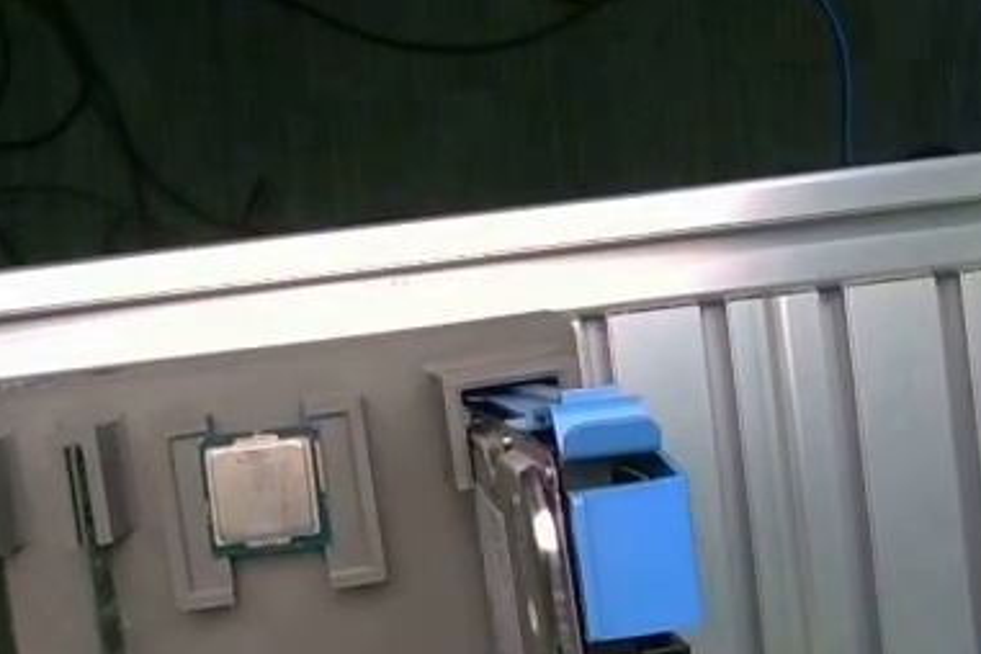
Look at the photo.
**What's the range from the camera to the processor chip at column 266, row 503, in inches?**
12.3

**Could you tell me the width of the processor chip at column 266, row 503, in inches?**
1.4

